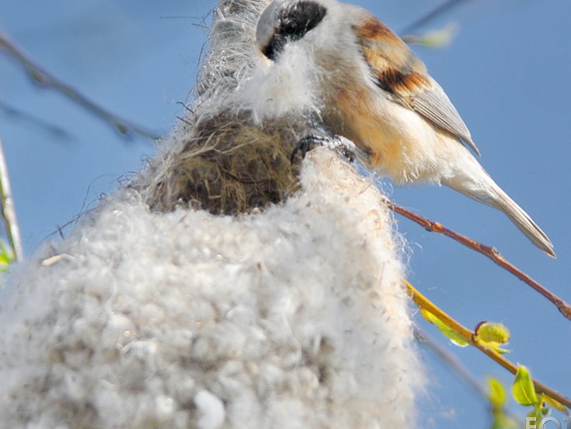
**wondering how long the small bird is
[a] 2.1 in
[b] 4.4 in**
[b] 4.4 in

